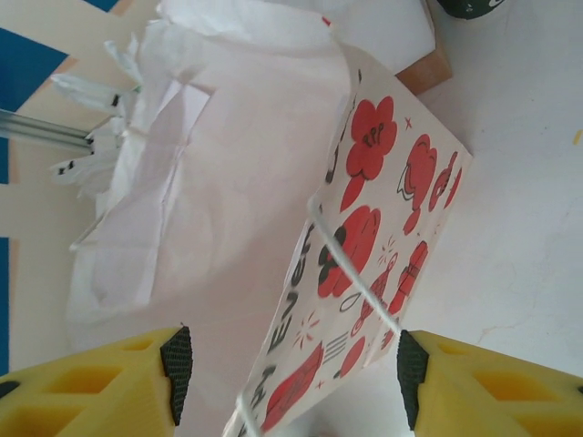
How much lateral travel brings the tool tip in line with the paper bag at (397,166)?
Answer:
right by 5.5 cm
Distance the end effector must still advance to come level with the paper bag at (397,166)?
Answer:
11.6 cm
